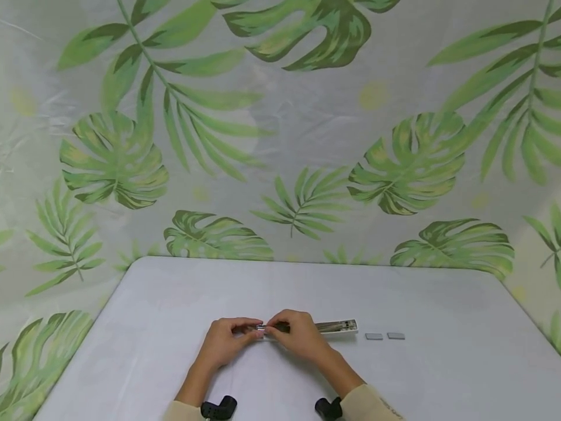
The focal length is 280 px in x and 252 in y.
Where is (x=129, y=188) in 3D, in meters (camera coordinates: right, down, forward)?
(-0.349, -0.056, 0.631)

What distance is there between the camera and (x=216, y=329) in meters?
0.555

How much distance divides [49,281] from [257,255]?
46.4 centimetres

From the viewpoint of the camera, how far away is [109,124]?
51.9 cm

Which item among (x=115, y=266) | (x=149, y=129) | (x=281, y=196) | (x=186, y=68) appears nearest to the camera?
(x=186, y=68)

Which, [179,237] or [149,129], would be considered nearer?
[149,129]

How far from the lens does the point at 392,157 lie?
595 millimetres

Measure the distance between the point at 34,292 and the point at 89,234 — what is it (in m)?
0.177

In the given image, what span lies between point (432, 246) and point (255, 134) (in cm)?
55.5

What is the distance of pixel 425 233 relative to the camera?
2.370ft

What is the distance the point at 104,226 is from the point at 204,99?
0.413m

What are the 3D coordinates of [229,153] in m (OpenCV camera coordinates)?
(-0.106, -0.130, 0.571)

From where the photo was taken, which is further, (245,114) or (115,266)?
(115,266)

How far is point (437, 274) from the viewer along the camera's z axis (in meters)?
0.799

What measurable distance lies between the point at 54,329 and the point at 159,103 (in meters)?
0.498

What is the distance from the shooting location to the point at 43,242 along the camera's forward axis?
45.9 cm

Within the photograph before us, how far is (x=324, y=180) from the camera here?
1.995ft

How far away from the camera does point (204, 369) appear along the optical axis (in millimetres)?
488

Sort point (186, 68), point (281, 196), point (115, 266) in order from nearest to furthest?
point (186, 68), point (281, 196), point (115, 266)

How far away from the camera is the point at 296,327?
0.544 m

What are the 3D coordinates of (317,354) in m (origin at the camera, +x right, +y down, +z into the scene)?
(0.065, 0.282, 0.503)

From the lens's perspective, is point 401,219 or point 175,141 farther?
point 401,219

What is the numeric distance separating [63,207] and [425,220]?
780 millimetres
